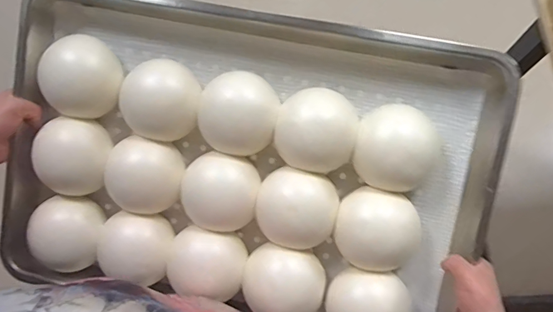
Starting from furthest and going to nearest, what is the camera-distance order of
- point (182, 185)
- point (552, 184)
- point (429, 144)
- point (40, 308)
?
point (552, 184)
point (182, 185)
point (429, 144)
point (40, 308)

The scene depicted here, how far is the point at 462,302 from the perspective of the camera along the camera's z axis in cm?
44.8

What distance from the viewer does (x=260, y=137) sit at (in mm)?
513

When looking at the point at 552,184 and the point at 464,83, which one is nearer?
the point at 464,83

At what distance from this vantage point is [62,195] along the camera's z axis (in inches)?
21.99

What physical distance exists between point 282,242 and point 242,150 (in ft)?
0.40

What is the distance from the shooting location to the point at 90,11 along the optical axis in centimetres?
54.6

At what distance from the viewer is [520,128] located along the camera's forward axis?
58.47 inches

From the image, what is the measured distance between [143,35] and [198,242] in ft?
0.92

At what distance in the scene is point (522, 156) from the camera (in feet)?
4.83

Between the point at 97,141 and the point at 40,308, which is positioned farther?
the point at 97,141

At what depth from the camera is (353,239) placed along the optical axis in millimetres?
494

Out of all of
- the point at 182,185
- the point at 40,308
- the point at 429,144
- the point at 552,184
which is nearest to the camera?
the point at 40,308

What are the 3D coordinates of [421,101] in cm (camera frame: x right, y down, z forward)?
(17.9, -6.8, 52.1)

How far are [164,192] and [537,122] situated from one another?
1404mm

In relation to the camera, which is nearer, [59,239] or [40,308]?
[40,308]

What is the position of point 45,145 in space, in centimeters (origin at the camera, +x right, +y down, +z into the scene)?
(-29.6, -1.3, 54.1)

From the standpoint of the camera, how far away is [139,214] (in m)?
0.55

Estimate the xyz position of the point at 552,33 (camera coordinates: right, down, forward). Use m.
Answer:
(0.510, -0.225, 0.778)

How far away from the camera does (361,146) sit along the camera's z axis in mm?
496

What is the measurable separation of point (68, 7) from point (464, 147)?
52.6cm

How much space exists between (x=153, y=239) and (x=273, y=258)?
0.15 m

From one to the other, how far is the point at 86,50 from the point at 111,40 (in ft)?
0.12
